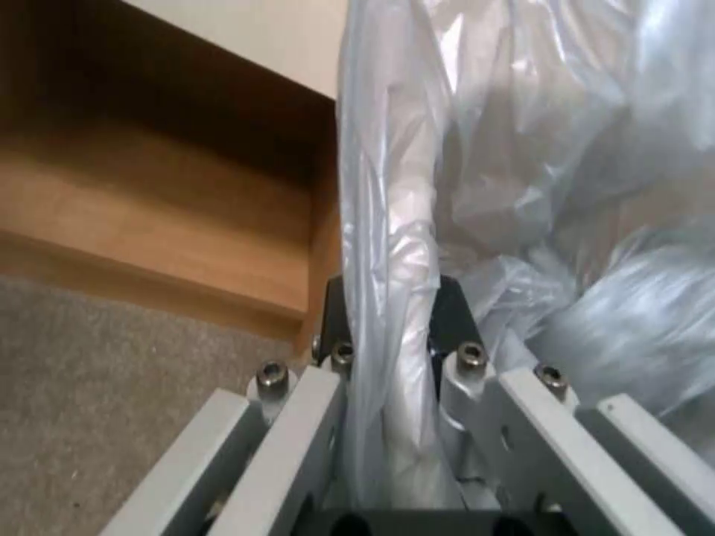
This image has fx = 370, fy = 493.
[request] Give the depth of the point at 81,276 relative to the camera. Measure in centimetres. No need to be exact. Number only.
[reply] 39
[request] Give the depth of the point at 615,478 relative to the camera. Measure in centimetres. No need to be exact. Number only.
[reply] 6
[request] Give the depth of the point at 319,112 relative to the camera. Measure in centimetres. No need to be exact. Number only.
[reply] 61
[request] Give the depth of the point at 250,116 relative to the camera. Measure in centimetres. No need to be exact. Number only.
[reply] 60
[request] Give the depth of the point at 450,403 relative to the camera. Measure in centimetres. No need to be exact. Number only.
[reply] 10
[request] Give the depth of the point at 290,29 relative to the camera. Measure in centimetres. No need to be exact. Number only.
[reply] 27
